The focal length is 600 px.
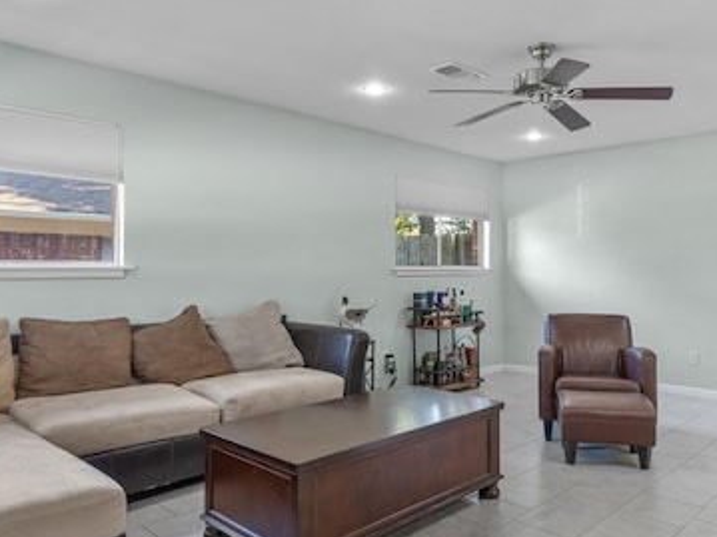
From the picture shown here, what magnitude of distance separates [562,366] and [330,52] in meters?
2.67

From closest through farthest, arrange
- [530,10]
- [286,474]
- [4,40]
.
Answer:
[286,474] < [530,10] < [4,40]

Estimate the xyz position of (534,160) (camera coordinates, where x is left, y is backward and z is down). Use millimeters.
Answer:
(-2006, -6681, -1225)

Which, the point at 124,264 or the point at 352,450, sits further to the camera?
the point at 124,264

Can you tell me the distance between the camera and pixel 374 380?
5.49 meters

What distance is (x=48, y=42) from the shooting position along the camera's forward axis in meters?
3.55

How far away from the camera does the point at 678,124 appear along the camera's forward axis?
5023mm

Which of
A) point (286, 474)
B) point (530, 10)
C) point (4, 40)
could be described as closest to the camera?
point (286, 474)

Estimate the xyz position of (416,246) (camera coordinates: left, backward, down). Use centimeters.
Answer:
(-61, -613, -23)

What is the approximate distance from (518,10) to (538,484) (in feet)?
8.29

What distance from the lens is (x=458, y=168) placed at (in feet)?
21.2

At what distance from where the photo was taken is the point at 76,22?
324 cm

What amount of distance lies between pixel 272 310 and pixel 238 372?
58 cm

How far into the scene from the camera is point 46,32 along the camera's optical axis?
134 inches

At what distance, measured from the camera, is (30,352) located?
11.3ft

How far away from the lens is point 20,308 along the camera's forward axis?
3.66 meters

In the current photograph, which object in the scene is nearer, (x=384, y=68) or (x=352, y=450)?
(x=352, y=450)

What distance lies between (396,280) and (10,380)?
3.38 metres

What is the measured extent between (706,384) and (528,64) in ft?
11.9

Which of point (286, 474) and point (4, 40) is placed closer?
point (286, 474)

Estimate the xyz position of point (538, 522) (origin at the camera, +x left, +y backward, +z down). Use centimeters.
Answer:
(-86, -284, 121)

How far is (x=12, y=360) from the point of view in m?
3.33

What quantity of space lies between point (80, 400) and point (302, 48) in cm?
228
